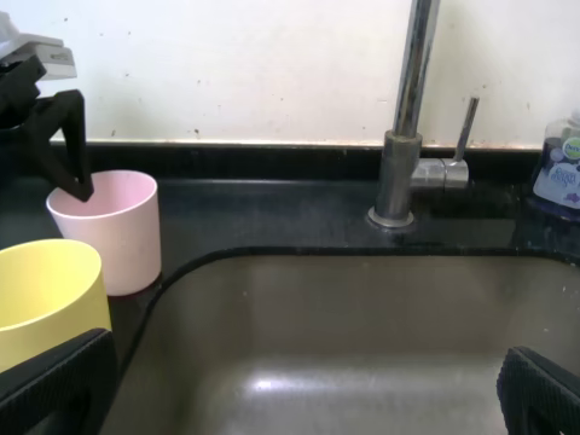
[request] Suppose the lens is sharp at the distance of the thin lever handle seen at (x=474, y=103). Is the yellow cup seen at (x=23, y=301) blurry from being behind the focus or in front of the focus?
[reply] in front of the focus
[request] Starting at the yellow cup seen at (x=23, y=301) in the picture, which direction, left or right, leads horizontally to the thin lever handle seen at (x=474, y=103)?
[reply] right
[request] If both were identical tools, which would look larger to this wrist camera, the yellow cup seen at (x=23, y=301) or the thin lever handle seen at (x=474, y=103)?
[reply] the yellow cup
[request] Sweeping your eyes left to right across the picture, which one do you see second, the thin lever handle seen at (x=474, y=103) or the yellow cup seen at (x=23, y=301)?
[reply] the thin lever handle
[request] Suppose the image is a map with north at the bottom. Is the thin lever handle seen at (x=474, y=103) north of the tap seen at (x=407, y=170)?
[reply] no
